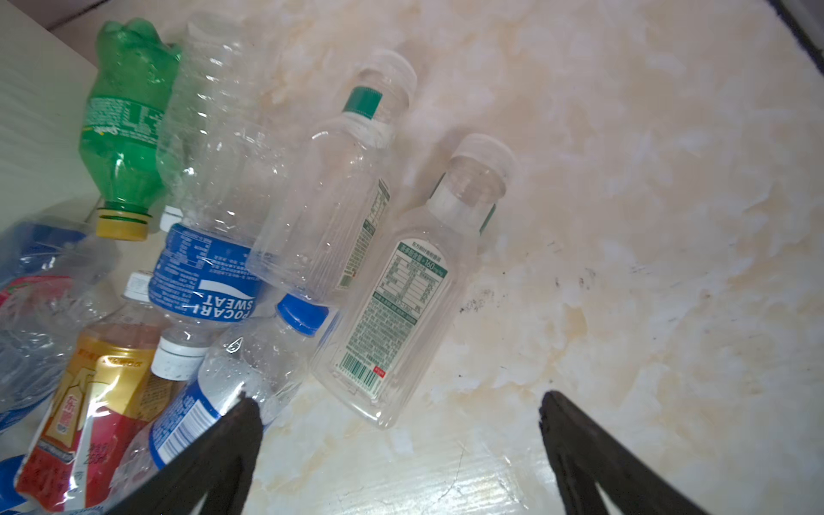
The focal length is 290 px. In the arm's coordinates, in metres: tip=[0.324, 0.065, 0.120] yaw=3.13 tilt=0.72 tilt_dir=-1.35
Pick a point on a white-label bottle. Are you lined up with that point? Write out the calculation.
White-label bottle: at (373, 358)
Where the gripper would land, going straight down: (419, 374)
Offset right in the image ≈ -0.023 m
Offset up in the image ≈ 0.008 m
Image right, in the arm's axes = (cos(yaw), sin(yaw)) = (cos(3.13), sin(3.13)) = (-1.000, 0.012)
Image up, in the arm's axes = (-sin(yaw), cos(yaw)) = (-0.012, -1.000)
Move = offset right * image right + offset up * image up = -0.023 * (-1.000, 0.012) + 0.008 * (-0.012, -1.000) = (0.023, -0.008) m
Target = tip + move = (0.324, 0.065) + (0.023, -0.008) = (0.347, 0.057) m
Distance to move = sqrt(0.023^2 + (-0.008)^2) = 0.024 m
Lined up (within 0.02 m)? 0.024 >= 0.02, so no
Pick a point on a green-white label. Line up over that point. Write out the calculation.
Green-white label: at (413, 276)
Where the gripper would land, going straight down: (419, 374)
Offset right in the image ≈ -0.002 m
Offset up in the image ≈ 0.047 m
Image right, in the arm's axes = (cos(yaw), sin(yaw)) = (cos(3.13), sin(3.13)) = (-1.000, 0.012)
Image up, in the arm's axes = (-sin(yaw), cos(yaw)) = (-0.012, -1.000)
Move = offset right * image right + offset up * image up = -0.002 * (-1.000, 0.012) + 0.047 * (-0.012, -1.000) = (0.001, -0.047) m
Target = tip + move = (0.324, 0.065) + (0.001, -0.047) = (0.325, 0.018) m
Distance to move = sqrt(0.001^2 + (-0.047)^2) = 0.047 m
Lined up to begin with (within 0.02 m)? 0.047 >= 0.02, so no
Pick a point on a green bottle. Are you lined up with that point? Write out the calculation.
Green bottle: at (138, 63)
Where the gripper would land, going straight down: (419, 374)
Offset right in the image ≈ -0.211 m
Offset up in the image ≈ 0.206 m
Image right, in the arm's axes = (cos(yaw), sin(yaw)) = (cos(3.13), sin(3.13)) = (-1.000, 0.012)
Image up, in the arm's axes = (-sin(yaw), cos(yaw)) = (-0.012, -1.000)
Move = offset right * image right + offset up * image up = -0.211 * (-1.000, 0.012) + 0.206 * (-0.012, -1.000) = (0.209, -0.209) m
Target = tip + move = (0.324, 0.065) + (0.209, -0.209) = (0.533, -0.144) m
Distance to move = sqrt(0.209^2 + (-0.209)^2) = 0.296 m
Lined up (within 0.02 m)? 0.296 >= 0.02, so no
